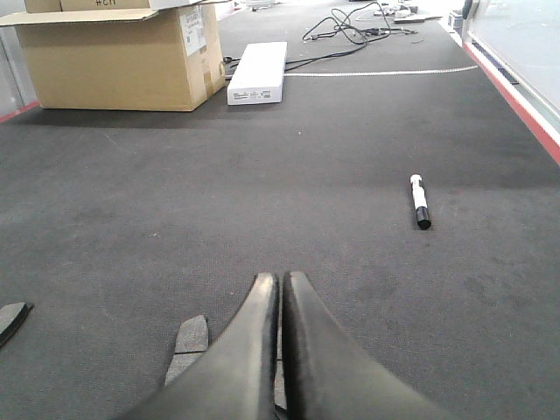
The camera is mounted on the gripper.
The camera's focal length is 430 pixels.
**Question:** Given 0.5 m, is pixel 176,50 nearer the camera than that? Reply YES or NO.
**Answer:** NO

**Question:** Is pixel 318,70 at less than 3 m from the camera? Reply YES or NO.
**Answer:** YES

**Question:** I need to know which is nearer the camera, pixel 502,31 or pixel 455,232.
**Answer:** pixel 455,232

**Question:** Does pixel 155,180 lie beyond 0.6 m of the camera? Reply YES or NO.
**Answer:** YES

